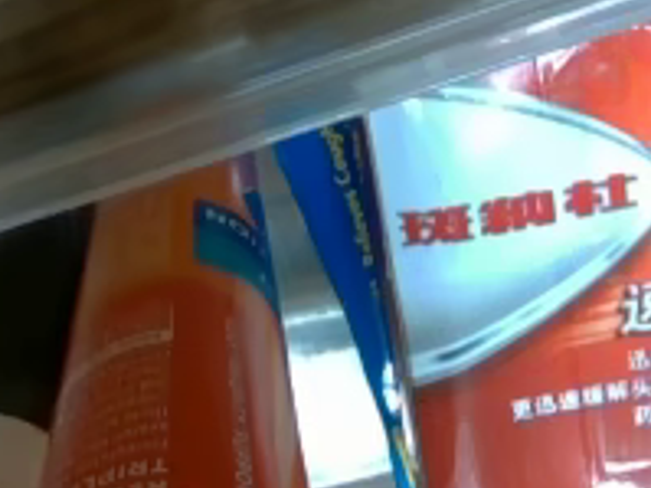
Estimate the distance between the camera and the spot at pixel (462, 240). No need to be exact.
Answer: 18cm.
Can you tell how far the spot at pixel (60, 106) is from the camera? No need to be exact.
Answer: 23cm.
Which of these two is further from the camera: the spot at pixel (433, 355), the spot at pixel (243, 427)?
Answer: The spot at pixel (433, 355).
